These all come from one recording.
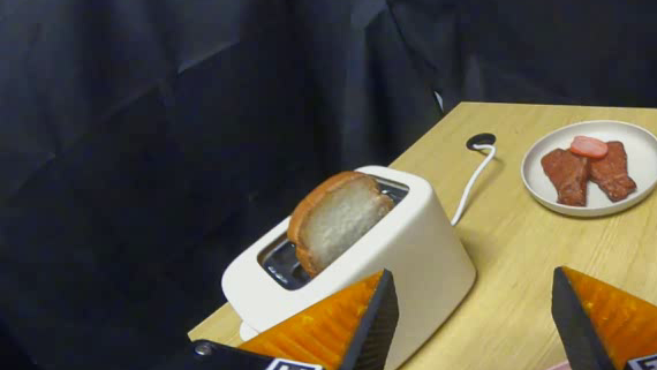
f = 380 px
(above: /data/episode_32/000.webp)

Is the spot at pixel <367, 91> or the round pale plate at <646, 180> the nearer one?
the round pale plate at <646, 180>
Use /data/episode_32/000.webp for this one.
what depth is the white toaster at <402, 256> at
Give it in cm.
29.8 centimetres
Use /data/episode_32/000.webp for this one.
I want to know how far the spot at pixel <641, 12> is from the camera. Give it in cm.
40.8 centimetres
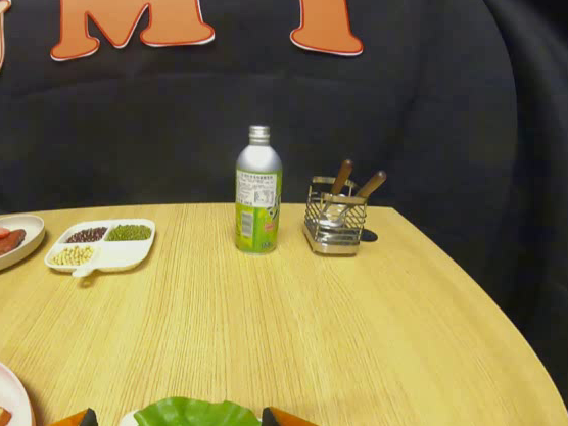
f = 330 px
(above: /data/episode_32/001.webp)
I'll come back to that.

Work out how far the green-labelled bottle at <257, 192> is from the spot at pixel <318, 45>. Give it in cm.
45.1 centimetres
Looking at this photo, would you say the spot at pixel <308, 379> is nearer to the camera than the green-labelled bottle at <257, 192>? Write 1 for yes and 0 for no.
1
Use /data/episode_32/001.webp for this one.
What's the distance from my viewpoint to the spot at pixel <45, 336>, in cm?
25.3 centimetres
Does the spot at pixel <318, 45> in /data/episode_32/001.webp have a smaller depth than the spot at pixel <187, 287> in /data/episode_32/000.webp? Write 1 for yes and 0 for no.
1
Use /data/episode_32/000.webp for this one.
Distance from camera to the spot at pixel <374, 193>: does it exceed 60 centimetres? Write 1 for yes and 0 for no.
0
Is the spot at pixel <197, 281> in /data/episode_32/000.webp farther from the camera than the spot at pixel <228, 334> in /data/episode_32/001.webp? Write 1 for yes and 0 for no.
1
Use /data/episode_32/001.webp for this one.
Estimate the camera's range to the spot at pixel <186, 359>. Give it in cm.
25.8 centimetres
